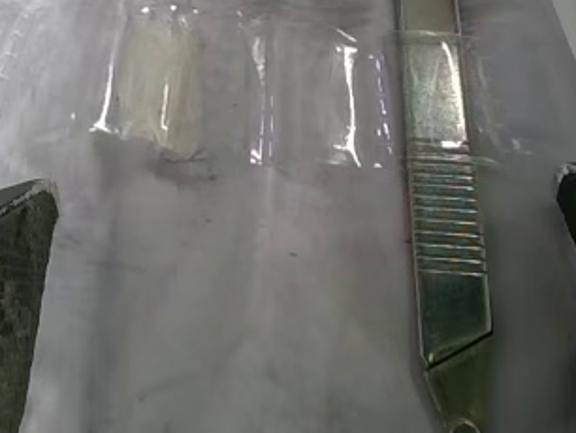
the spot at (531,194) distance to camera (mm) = 113
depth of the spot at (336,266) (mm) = 107
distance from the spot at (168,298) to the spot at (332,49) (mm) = 55
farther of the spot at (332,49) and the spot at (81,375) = spot at (332,49)
